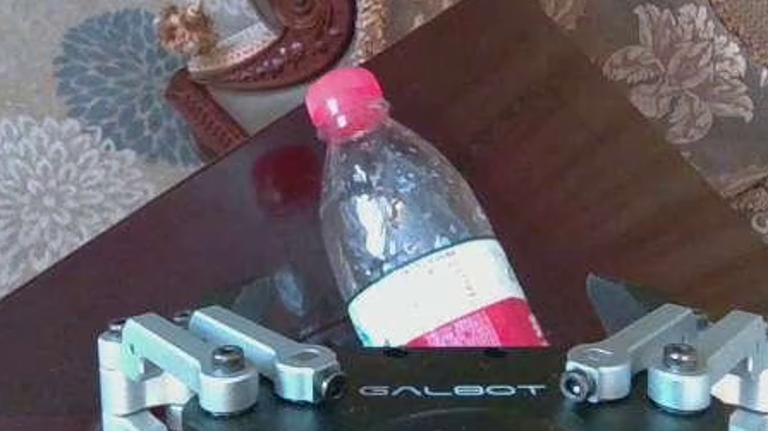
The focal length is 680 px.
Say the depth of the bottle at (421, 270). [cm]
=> 23.2 centimetres
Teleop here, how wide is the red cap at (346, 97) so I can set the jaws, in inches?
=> 1.2 inches
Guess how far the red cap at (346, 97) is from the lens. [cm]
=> 27.6 centimetres
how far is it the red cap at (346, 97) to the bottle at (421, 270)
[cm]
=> 8.1 centimetres
